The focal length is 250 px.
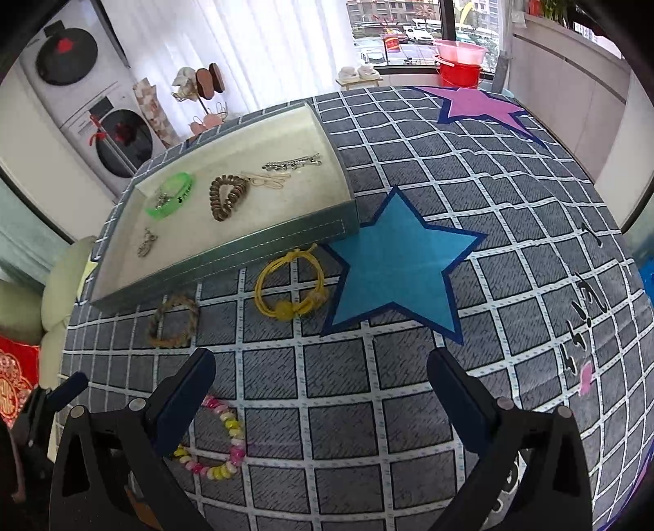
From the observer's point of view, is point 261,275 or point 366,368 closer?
point 366,368

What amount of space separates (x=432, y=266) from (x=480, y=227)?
0.188 ft

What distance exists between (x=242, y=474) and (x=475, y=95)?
546 millimetres

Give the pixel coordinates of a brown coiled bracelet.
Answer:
[227,196]

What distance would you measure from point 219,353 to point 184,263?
0.071 meters

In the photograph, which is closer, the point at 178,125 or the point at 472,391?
the point at 472,391

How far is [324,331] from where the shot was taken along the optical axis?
0.509 feet

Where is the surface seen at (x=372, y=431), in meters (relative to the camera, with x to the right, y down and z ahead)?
(0.029, 0.085, 0.120)

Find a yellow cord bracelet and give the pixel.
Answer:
(288, 286)

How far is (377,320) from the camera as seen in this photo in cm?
15.1

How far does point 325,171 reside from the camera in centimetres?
22.6

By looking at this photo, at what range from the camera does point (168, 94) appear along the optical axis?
1.215 meters

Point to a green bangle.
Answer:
[172,196]

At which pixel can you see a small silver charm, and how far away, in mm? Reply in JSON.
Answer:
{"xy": [146, 241], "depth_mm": 243}

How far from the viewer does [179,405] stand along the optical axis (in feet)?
0.225

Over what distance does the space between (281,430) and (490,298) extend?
157mm

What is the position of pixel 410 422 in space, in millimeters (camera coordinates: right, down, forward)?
(51, 80, 117)

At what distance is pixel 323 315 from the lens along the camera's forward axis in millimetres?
161

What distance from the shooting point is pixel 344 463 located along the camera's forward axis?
0.113 m

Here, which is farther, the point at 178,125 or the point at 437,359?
the point at 178,125

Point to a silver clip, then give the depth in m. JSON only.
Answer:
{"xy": [292, 163], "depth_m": 0.241}

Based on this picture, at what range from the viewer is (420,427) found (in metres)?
0.114

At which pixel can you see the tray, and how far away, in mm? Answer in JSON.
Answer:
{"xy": [229, 249], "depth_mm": 169}
